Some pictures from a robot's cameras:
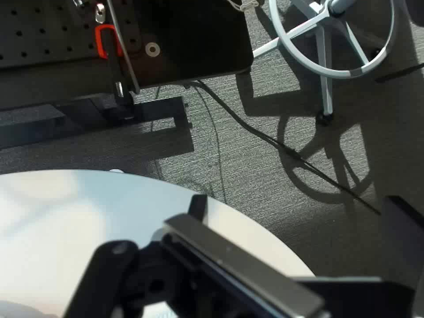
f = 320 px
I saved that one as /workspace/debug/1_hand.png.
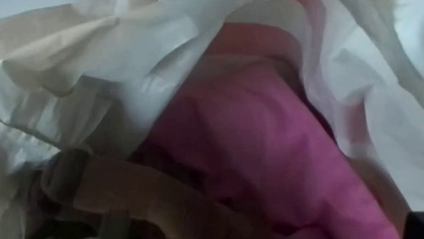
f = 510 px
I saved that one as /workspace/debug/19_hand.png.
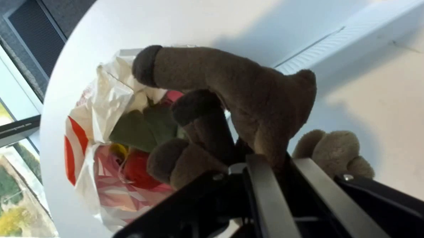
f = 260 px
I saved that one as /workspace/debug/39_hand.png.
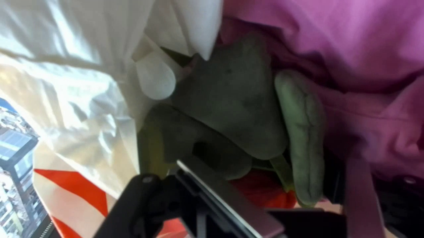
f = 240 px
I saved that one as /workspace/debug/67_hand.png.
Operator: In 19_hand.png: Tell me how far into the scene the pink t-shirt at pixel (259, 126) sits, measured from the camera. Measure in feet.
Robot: Looks like 0.8 ft.
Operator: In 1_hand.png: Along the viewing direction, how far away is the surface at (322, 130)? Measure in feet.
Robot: Looks like 4.5 ft.
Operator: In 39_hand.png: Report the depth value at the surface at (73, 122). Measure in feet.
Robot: It's roughly 1.5 ft from the lens.
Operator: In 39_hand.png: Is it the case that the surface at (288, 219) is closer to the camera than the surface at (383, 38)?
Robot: yep
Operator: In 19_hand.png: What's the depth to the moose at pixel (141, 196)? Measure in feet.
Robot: I'd estimate 0.7 ft.
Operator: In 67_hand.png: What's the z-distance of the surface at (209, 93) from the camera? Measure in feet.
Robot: About 0.4 ft from the camera.
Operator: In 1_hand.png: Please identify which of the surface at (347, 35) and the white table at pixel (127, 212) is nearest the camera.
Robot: The white table at pixel (127, 212) is nearer the lens.
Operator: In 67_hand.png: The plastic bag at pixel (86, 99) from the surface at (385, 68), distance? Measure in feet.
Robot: Looks like 0.4 ft.
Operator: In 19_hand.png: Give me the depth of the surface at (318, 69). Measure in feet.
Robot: I'd estimate 0.8 ft.
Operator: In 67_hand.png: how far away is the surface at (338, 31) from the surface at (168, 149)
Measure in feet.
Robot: Around 0.3 ft.
